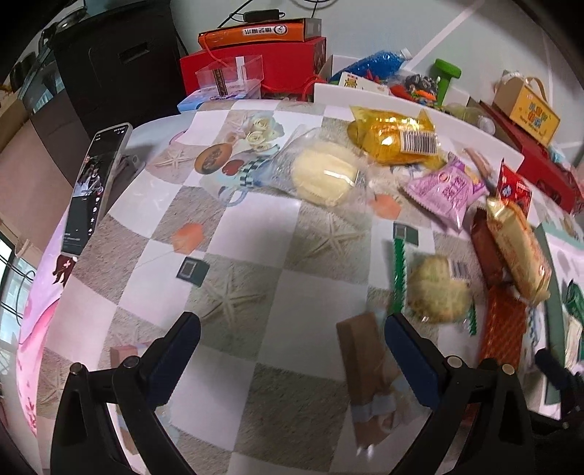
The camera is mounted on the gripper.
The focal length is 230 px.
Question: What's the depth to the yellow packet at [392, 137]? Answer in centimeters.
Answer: 18

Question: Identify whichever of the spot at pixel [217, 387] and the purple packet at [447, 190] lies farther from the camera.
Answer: purple packet at [447, 190]

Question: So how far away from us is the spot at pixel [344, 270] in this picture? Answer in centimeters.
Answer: 16

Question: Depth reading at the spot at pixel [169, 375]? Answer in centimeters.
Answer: 7

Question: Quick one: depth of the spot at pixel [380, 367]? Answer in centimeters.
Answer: 12

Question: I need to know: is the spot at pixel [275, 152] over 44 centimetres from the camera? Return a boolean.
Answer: false

